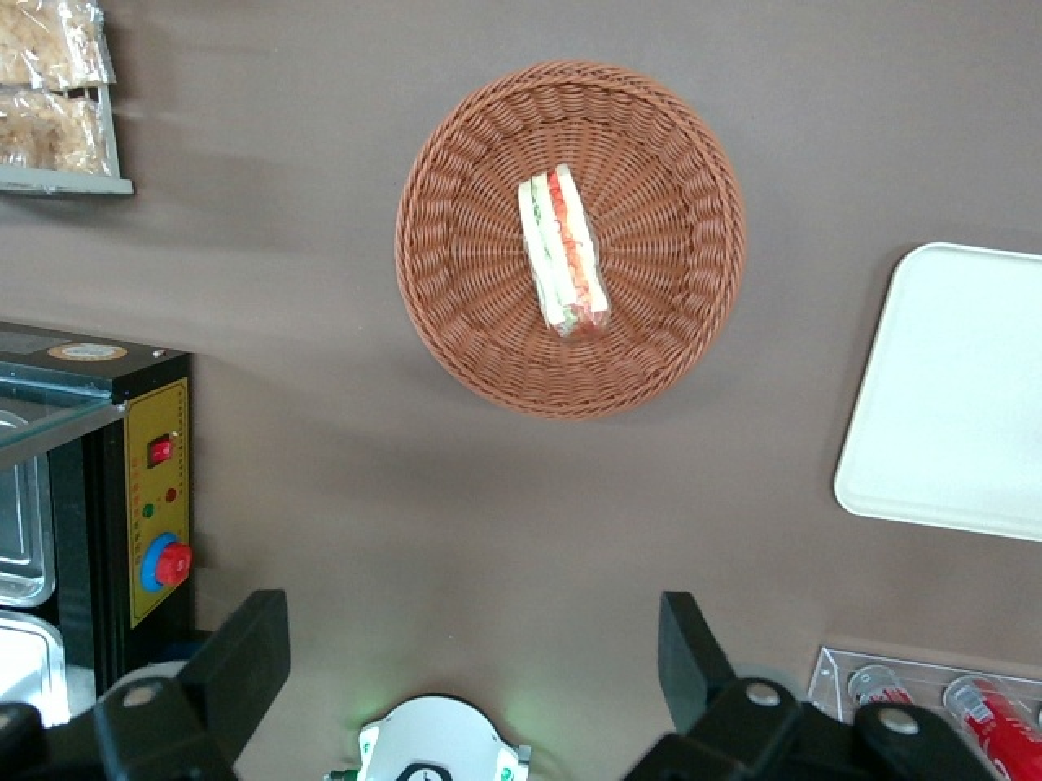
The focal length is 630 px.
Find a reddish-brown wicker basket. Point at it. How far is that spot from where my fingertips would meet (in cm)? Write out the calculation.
Where the fingertips would meet: pixel (478, 601), depth ≈ 16.3 cm
Reddish-brown wicker basket: pixel (653, 171), depth ≈ 55.1 cm
Ahead = object depth - fingertip depth = 55.1 - 16.3 = 38.8 cm
Right of the fingertips ≈ 12.4 cm
Down from the fingertips ≈ -25.1 cm
Distance = √(ahead² + right² + down²) = √(38.8² + 12.4² + (-25.1)²) = 47.8 cm
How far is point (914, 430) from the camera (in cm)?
59.9
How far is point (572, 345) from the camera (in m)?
0.60
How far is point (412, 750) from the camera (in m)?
0.66
